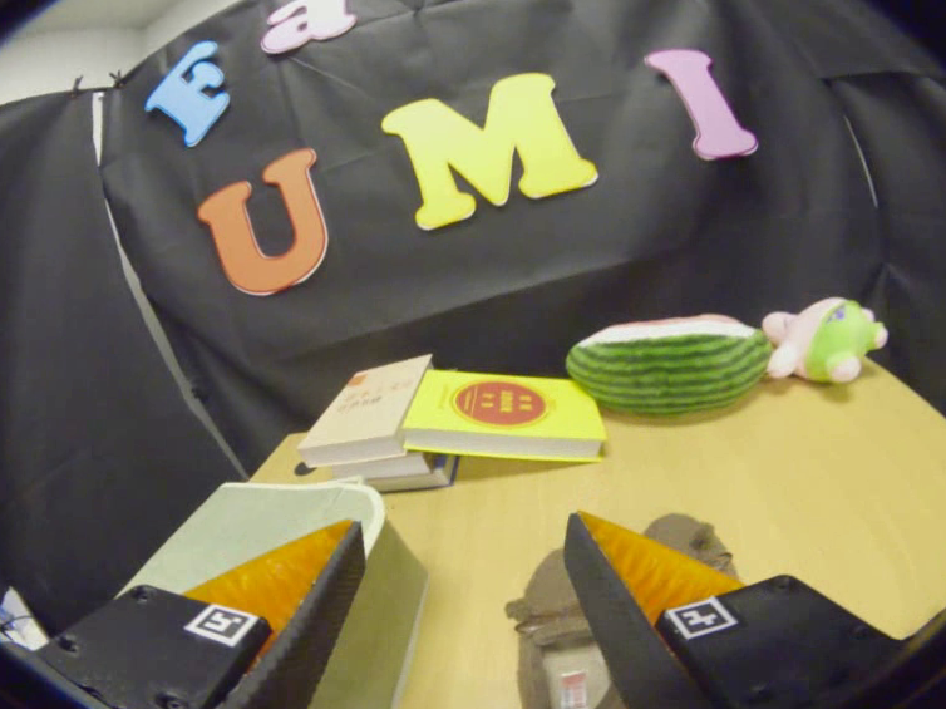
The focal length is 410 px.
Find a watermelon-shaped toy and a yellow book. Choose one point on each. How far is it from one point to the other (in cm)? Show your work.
Watermelon-shaped toy: pixel (674, 365), depth ≈ 49.7 cm
Yellow book: pixel (506, 415), depth ≈ 56.4 cm
Offset across the image ≈ 23.5 cm
Depth offset = 56.4 − 49.7 = 6.7 cm
Distance = √(offset across the image² + depth offset²) = √(23.5² + 6.7²) = 24.4 cm
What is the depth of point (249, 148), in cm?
74.4
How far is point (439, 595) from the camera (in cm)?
37.3
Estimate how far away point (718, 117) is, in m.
0.565
